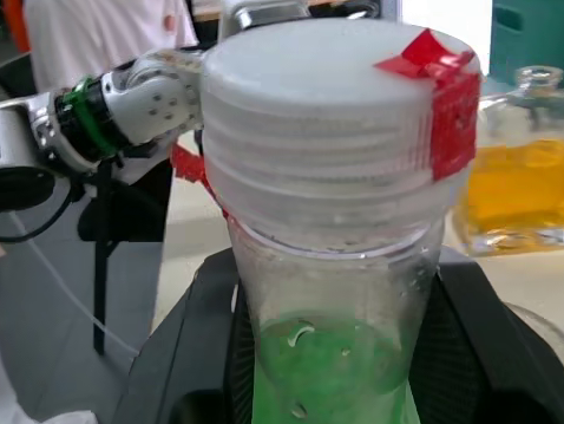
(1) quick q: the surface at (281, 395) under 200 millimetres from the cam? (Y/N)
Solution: Y
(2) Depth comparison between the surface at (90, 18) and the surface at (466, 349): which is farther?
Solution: surface at (90, 18)
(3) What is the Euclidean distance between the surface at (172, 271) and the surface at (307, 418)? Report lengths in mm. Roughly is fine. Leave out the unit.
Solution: 336
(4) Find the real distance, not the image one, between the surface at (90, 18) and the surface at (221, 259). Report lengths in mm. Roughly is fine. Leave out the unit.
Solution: 954
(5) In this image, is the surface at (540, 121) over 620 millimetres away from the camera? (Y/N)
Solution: N
